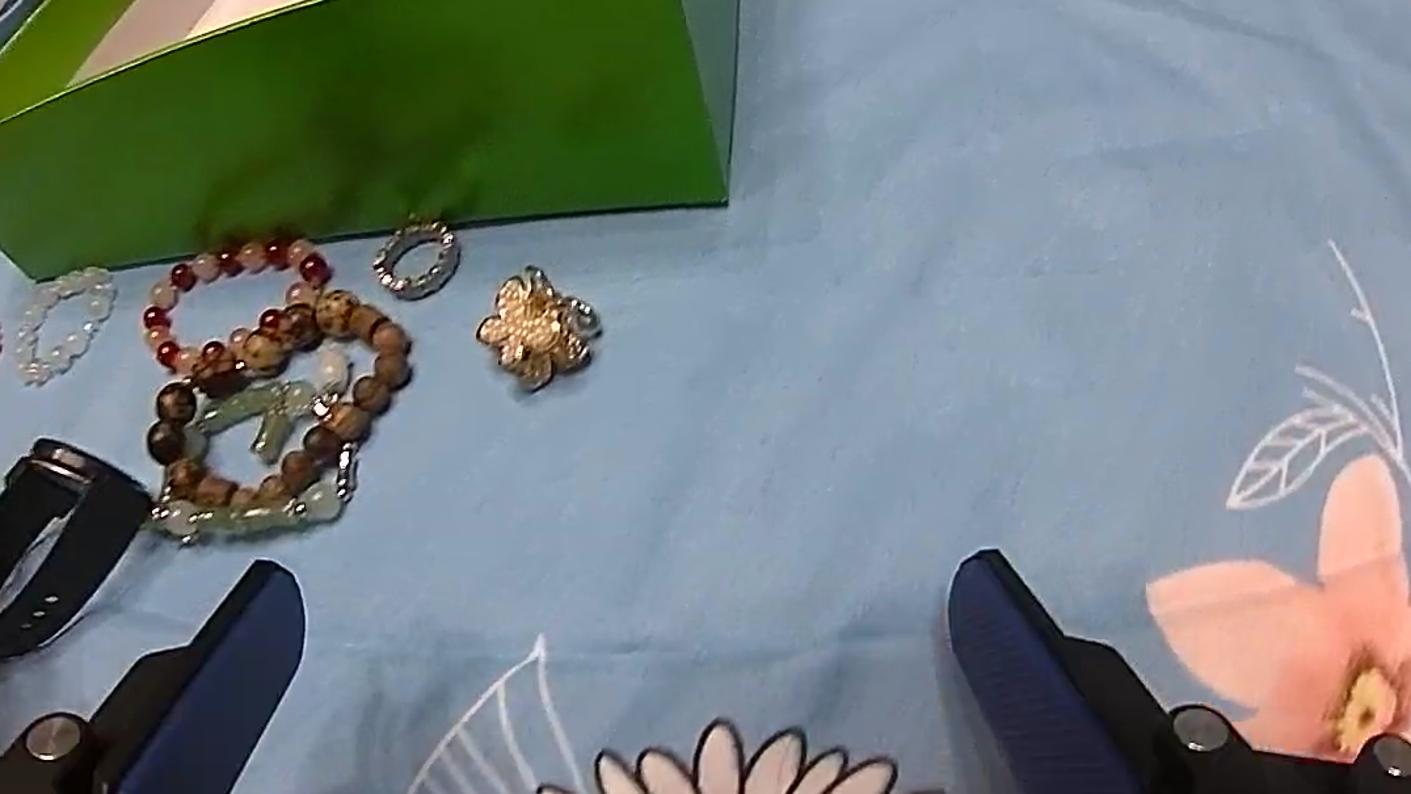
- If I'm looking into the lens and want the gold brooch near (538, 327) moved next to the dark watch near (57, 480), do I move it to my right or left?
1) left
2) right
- 2
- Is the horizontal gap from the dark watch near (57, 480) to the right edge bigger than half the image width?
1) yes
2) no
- 1
